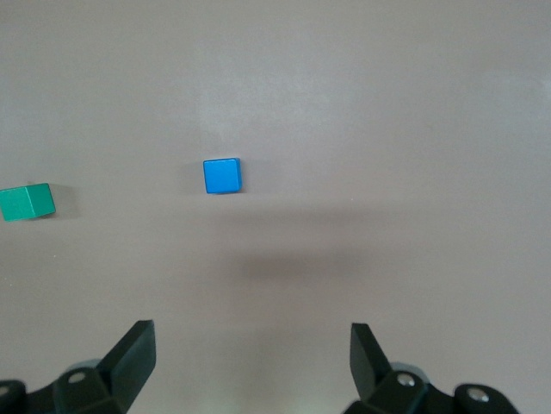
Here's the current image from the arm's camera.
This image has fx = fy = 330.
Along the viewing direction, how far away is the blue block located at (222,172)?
0.498 m
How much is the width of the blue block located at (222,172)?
0.053 m
